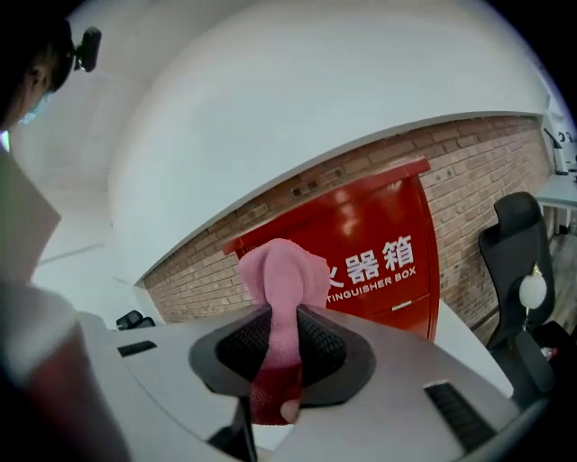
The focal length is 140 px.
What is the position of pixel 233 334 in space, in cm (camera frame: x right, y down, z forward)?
(-2.7, 5.1, 6.1)

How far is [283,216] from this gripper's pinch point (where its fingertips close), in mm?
126

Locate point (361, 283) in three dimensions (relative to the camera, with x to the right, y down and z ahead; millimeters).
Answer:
(120, 71, 193)

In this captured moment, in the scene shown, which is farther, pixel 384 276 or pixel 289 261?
pixel 384 276

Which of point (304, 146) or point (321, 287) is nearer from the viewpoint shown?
point (321, 287)

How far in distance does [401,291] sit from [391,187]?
0.541 feet

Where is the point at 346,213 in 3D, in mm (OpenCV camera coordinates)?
(84, -35, 176)

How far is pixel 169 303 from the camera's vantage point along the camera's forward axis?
3.876 feet

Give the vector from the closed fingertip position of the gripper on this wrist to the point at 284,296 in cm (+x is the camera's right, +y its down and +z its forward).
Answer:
(0.6, -0.8, -0.4)

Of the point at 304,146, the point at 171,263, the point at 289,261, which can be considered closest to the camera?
the point at 289,261

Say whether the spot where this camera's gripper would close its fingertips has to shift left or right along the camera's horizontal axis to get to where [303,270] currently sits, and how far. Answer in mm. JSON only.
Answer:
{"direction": "right", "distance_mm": 22}

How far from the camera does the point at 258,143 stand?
44.9 cm

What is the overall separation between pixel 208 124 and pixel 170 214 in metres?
0.531

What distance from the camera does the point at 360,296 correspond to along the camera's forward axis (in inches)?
7.76

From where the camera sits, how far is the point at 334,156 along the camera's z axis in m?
0.512

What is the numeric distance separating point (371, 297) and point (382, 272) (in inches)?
1.86

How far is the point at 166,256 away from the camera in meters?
0.835

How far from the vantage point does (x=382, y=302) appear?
0.617 ft

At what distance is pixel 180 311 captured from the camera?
1.121 meters

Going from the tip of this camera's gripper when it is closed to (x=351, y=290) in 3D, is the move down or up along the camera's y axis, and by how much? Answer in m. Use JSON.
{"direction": "down", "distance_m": 0.030}

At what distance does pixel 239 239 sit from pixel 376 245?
218mm

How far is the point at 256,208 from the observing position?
0.660 metres

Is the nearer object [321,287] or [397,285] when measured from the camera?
[321,287]

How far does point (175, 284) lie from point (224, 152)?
1.229 m

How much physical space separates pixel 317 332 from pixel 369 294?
169mm

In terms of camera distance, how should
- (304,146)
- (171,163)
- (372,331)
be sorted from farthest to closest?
(171,163) > (304,146) > (372,331)

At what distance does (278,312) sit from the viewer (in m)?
0.100
